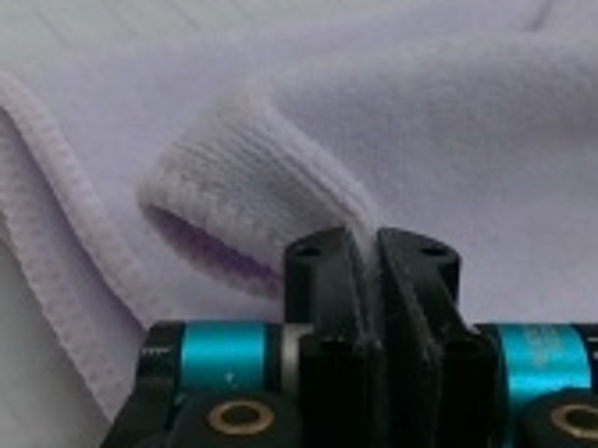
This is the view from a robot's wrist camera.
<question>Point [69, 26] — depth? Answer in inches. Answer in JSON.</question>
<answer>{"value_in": 8.0}</answer>
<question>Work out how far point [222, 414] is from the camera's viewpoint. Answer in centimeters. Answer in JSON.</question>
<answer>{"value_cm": 7.0}</answer>
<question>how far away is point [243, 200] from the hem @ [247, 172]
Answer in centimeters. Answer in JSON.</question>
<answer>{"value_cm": 0.4}</answer>
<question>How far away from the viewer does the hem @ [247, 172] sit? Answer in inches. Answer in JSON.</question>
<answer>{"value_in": 4.3}</answer>
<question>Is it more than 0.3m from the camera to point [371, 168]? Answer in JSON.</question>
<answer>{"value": false}</answer>
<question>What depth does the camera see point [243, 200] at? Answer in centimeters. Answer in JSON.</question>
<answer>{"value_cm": 11.0}</answer>
